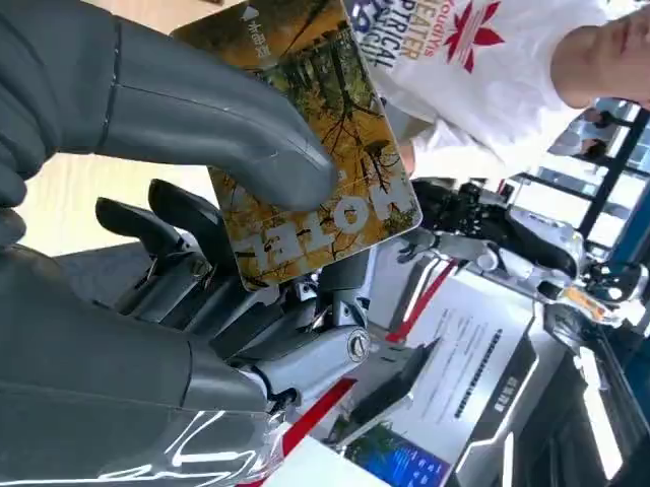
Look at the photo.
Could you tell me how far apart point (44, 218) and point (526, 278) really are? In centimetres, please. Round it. ~179cm
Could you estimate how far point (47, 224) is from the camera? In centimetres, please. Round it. ~34cm
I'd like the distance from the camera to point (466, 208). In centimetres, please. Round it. ~202cm
